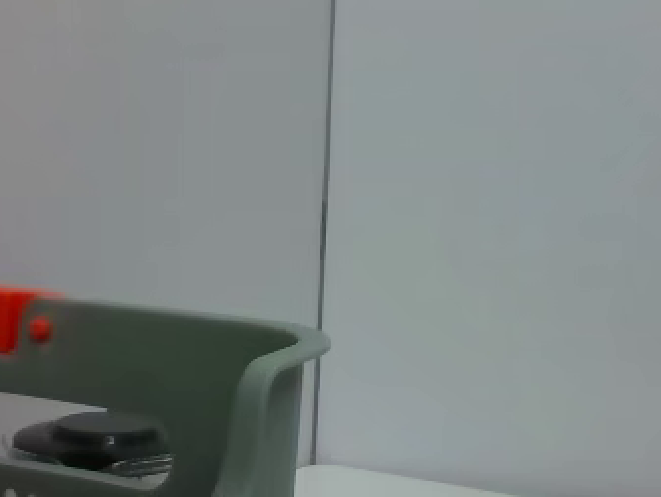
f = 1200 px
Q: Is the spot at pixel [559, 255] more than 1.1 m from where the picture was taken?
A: No
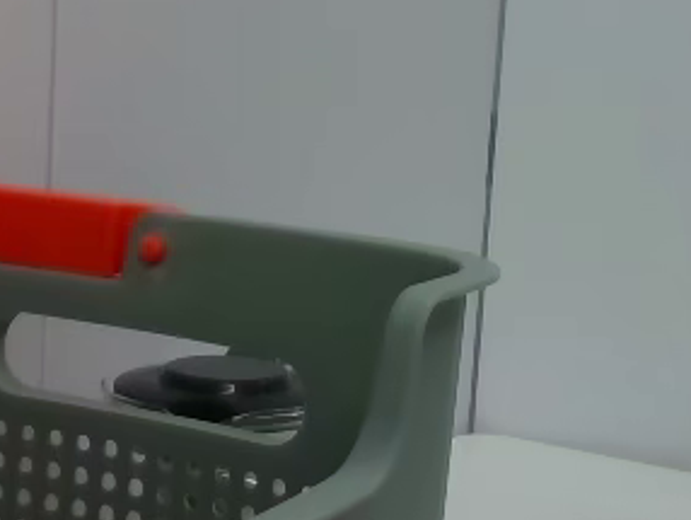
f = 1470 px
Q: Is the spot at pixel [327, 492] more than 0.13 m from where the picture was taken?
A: Yes
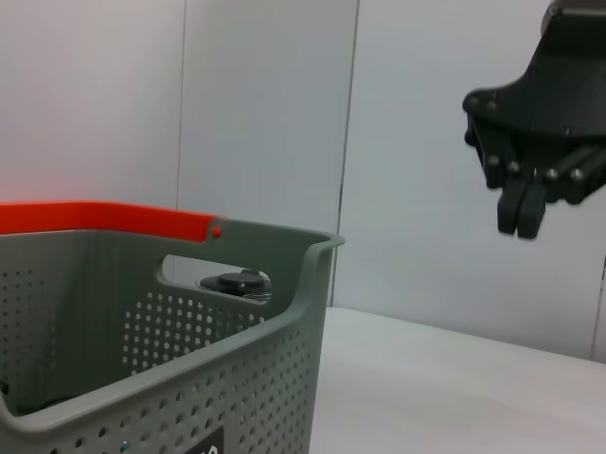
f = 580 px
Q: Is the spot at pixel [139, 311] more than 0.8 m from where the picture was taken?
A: No
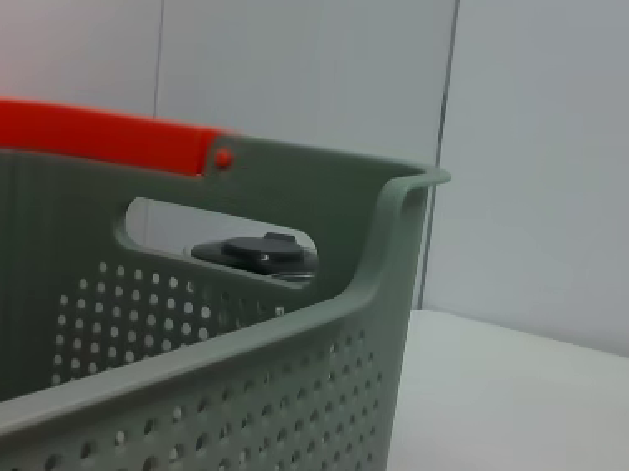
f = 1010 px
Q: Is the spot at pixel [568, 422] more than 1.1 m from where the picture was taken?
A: No
